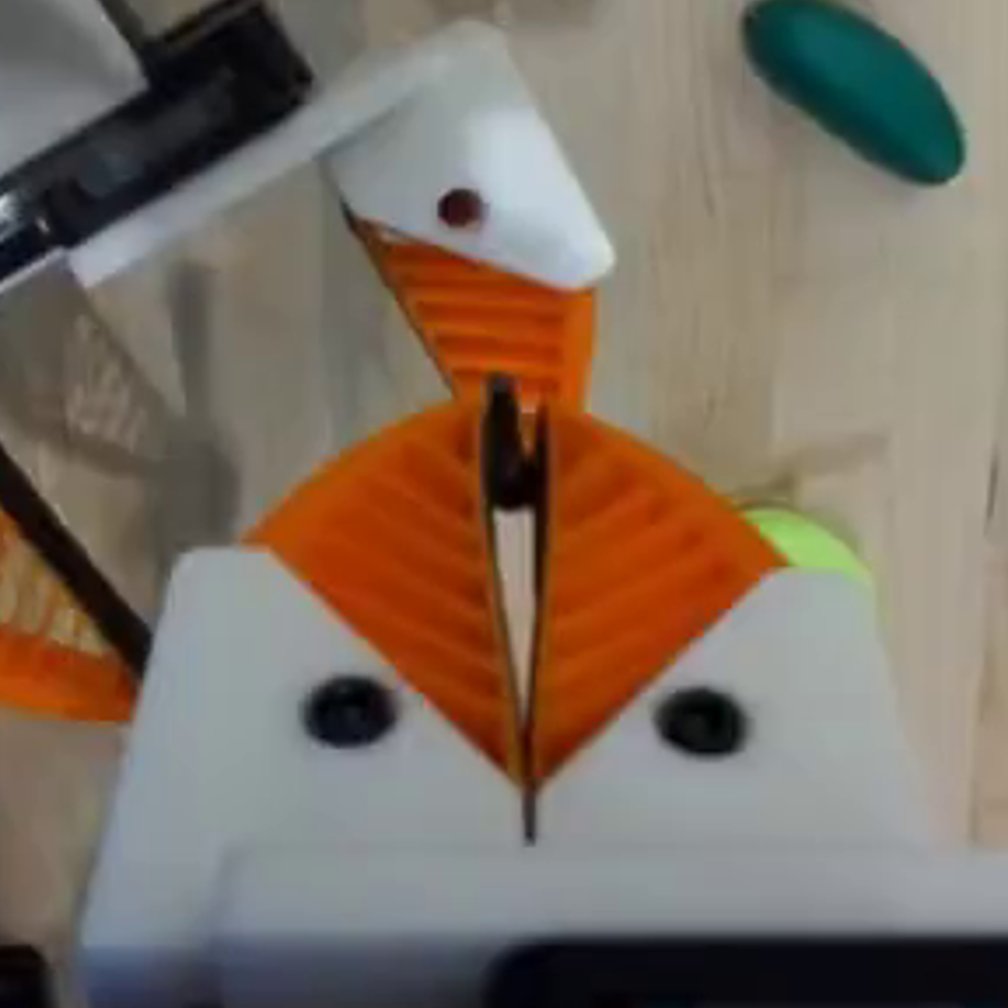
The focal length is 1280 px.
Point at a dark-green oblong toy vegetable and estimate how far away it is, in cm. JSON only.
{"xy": [852, 85], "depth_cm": 40.9}
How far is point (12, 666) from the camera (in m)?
0.272
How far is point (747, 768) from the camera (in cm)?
13.1
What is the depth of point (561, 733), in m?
0.139
